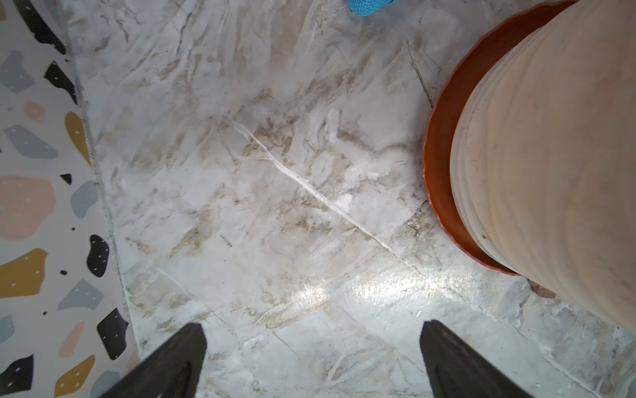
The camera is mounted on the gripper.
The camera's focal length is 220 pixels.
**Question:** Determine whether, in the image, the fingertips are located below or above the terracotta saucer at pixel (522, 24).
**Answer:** The fingertips appear below the terracotta saucer at pixel (522, 24) in the image.

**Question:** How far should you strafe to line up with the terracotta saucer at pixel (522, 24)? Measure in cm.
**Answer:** It comes to 18.0 centimeters to the right.

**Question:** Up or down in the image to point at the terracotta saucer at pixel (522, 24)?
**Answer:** Move up in the image.

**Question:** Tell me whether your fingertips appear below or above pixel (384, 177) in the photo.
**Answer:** In the photo, the fingertips are below pixel (384, 177).

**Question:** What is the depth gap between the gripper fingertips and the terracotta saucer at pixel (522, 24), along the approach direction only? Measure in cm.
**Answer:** I'd say 17.5 centimeters.

